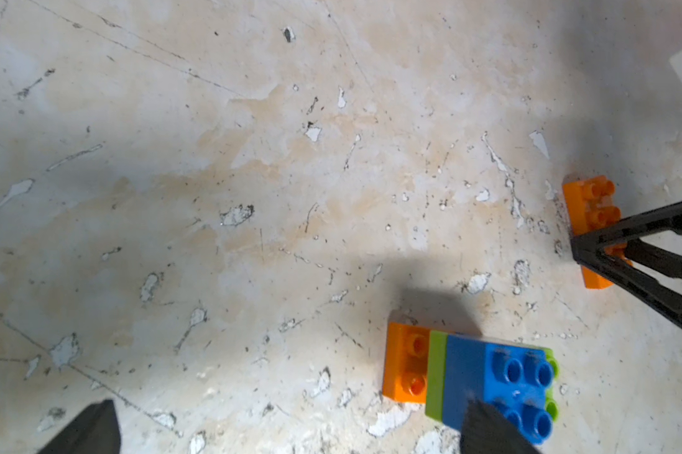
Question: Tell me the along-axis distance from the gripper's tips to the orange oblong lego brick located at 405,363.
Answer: 0.074 m

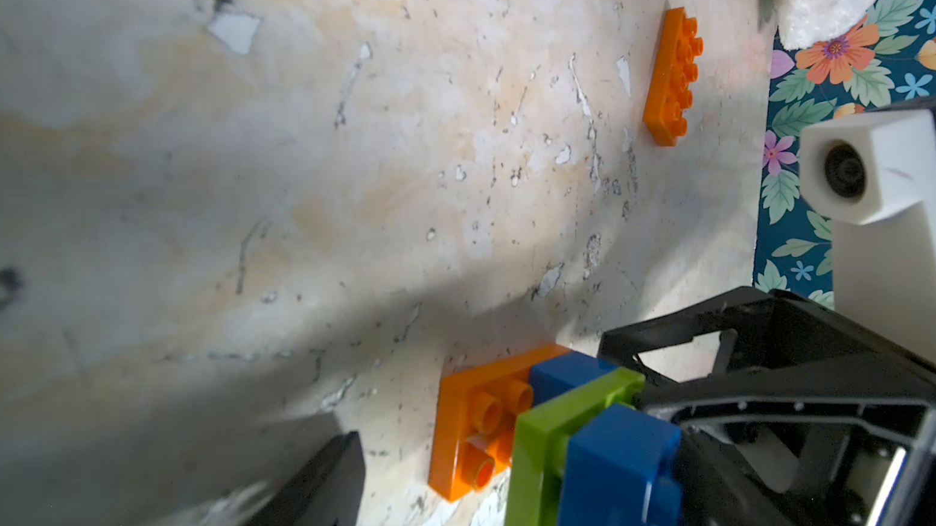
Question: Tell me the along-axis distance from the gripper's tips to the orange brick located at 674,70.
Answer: 0.171 m

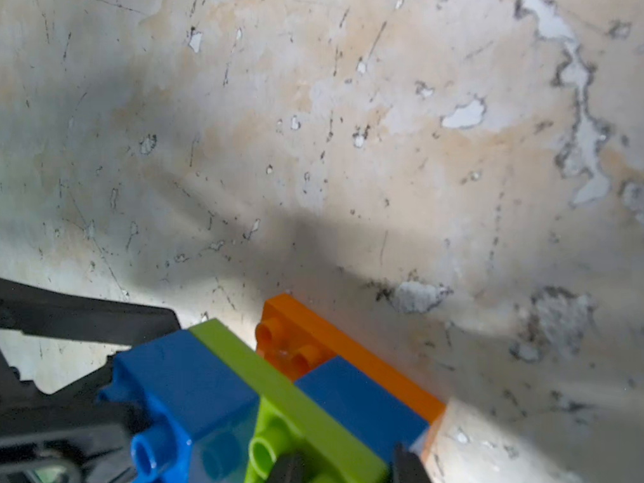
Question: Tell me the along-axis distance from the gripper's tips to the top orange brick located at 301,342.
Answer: 0.037 m

